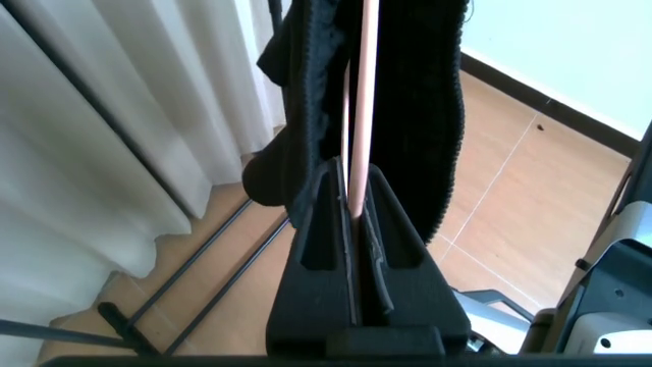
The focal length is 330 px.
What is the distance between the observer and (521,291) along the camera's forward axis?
3.604ft

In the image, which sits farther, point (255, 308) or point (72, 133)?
point (255, 308)

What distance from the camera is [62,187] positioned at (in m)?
0.732

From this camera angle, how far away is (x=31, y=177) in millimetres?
660

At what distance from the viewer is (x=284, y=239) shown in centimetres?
117.2

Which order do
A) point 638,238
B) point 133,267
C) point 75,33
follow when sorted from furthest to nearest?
point 133,267 → point 75,33 → point 638,238

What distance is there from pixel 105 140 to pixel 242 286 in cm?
60.9

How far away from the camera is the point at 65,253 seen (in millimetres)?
856

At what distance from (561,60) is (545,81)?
0.108 m

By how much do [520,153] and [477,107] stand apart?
282 mm

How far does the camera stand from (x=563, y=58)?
4.142ft

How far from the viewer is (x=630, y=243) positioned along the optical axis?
334mm

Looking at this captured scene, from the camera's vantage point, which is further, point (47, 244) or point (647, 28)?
point (647, 28)

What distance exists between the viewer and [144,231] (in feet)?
3.466

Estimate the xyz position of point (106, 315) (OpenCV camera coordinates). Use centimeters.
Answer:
(-67.1, 40.8, 102.5)

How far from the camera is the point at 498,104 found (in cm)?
150.8

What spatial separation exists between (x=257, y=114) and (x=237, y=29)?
1.140 feet

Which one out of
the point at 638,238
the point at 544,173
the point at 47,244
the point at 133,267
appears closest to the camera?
the point at 638,238

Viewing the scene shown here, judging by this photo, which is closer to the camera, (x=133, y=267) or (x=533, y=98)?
(x=133, y=267)

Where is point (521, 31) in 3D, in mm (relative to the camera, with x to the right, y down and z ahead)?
(787, -606, 1297)

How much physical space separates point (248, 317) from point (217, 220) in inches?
14.21

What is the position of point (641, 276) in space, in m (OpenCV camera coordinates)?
(0.319, 0.092, 0.329)

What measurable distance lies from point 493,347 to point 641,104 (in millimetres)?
1069
